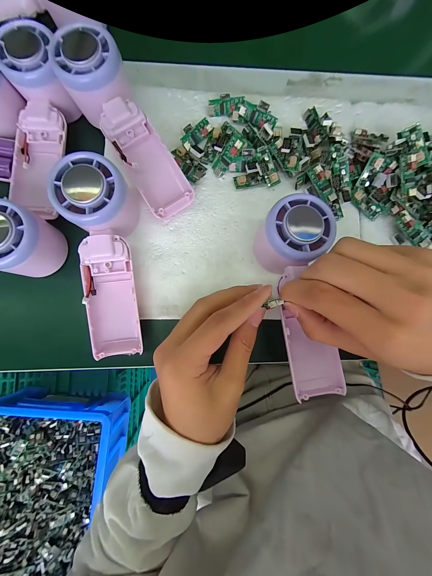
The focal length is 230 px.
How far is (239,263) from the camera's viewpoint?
0.231 m

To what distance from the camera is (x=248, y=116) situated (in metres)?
0.236

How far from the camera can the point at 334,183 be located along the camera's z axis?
0.752 feet

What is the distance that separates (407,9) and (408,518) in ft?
3.291

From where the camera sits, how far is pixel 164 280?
0.225m

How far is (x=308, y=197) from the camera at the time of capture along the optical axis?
185 millimetres

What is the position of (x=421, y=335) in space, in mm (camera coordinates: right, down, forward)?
(114, 26, 127)

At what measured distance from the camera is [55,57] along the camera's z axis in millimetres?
184

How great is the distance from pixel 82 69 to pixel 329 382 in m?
0.328

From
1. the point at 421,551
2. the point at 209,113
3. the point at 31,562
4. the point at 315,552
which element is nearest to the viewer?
the point at 421,551

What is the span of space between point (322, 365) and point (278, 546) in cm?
14.6

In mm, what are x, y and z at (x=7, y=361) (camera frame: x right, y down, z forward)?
(-209, 73, 228)

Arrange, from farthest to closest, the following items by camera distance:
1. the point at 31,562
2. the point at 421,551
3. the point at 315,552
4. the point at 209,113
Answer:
the point at 31,562, the point at 209,113, the point at 315,552, the point at 421,551

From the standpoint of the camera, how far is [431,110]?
26.8 cm

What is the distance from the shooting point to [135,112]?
205 mm

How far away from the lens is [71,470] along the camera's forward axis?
43.4 centimetres

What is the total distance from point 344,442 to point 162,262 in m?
0.263

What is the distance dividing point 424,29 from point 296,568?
3.491ft

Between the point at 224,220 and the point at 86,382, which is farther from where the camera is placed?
the point at 86,382

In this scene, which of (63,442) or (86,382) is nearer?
(63,442)

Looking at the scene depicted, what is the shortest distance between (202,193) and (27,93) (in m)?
0.185

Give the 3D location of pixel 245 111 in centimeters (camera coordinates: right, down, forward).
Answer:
(3.0, -18.2, 23.5)
